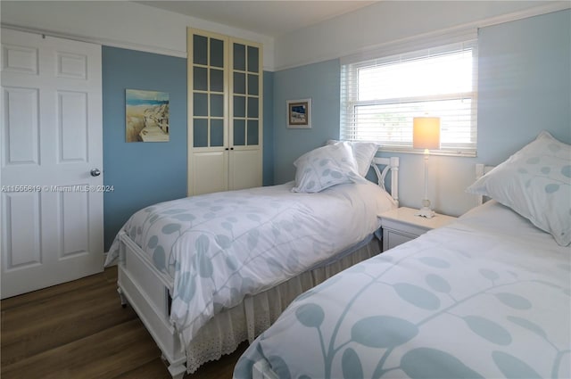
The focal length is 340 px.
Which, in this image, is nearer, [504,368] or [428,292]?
[504,368]

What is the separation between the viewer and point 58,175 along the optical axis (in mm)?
2830

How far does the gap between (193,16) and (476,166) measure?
10.1ft

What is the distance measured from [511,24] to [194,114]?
2.92 metres

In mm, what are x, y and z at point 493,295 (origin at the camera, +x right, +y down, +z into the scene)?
(631, 322, 1024)

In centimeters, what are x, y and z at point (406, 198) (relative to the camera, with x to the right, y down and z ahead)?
(108, 8, 303)

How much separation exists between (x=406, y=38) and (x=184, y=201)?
229 cm

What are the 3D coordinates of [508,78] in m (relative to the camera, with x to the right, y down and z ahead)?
(1.56, -0.78, 2.37)

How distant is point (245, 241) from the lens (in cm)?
192

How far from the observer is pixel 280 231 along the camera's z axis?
6.89ft

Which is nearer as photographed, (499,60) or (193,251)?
(193,251)

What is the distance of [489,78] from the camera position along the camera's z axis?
2.46 m

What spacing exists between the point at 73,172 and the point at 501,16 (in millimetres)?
3540

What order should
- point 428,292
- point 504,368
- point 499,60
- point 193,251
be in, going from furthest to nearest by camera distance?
point 499,60 → point 193,251 → point 428,292 → point 504,368

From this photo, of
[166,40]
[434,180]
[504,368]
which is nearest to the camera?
[504,368]

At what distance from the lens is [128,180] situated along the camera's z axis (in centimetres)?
333

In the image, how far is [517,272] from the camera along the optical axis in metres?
1.19

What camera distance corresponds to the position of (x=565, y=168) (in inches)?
66.2

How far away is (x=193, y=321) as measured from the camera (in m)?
1.59

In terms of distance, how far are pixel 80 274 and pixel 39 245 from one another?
0.42 m

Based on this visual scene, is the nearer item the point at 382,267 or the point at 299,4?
the point at 382,267

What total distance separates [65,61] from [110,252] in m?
1.65

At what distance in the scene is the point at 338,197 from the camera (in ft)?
8.63
